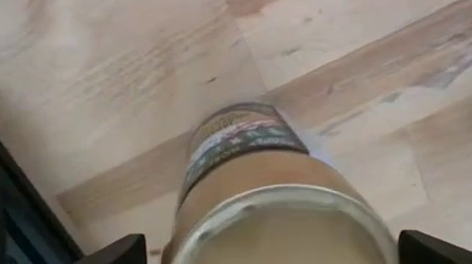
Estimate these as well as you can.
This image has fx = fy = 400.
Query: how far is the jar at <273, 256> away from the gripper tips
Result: 0.6 inches
